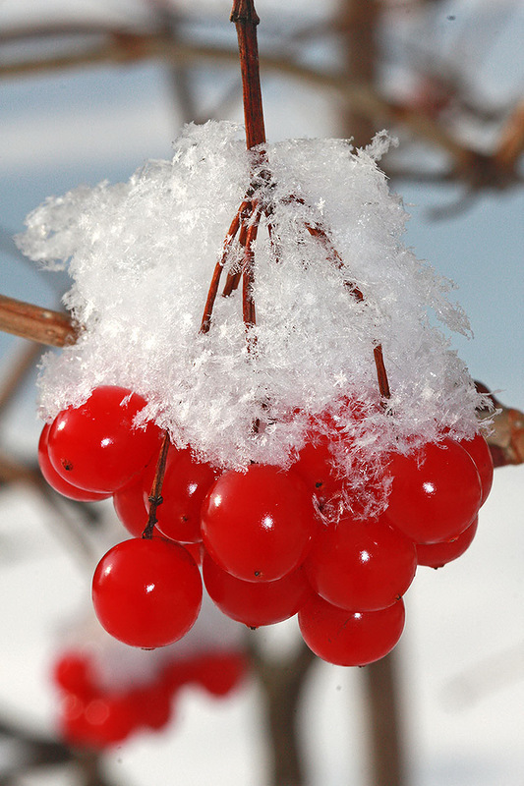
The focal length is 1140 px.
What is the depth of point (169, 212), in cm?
11.4
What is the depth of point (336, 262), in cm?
10.7
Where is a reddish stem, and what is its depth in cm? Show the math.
Position in the image: (219, 270)
Edge pixels: (201, 332), (242, 202)
Apparent size = sqrt((242 - 201)**2 + (332 - 202)**2) = 136 px
Physical size ~ 1.2 cm
Distance = focal length * physical size / apparent size = 1140 * 1.2 / 136 = 10.1 cm
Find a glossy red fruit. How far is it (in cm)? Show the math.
Position in the image: (259, 523)
Edge pixels: (240, 578), (277, 467)
Apparent size = sqrt((277 - 240)**2 + (578 - 467)**2) = 117 px
Physical size ~ 1.0 cm
Distance = focal length * physical size / apparent size = 1140 * 1.0 / 117 = 9.7 cm
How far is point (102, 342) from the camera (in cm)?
11.6
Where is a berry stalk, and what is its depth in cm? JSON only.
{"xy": [156, 488], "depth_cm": 10.1}
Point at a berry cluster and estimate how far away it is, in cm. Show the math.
Position in the image: (261, 533)
Edge pixels: (44, 474), (461, 552)
Apparent size = sqrt((461 - 44)**2 + (552 - 474)**2) = 424 px
Physical size ~ 3.9 cm
Distance = focal length * physical size / apparent size = 1140 * 3.9 / 424 = 10.5 cm
